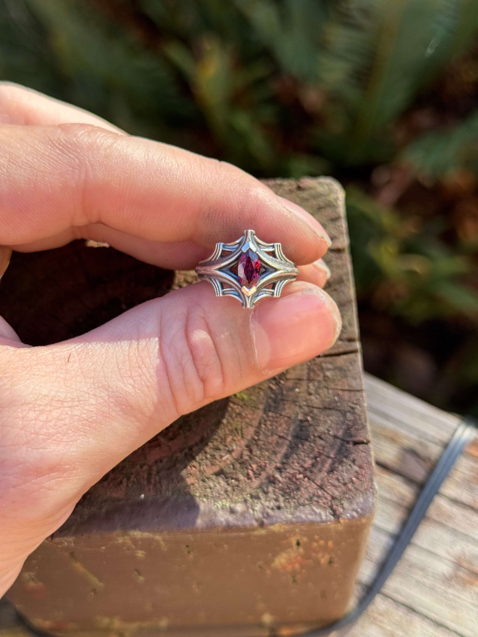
[INFO] the silver ring depth: 13.2 cm
[INFO] pixel [434, 493]-pixel [14, 379] closer to camera: pixel [14, 379]
[INFO] pixel [403, 452] distance from viewpoint: 17.7 cm
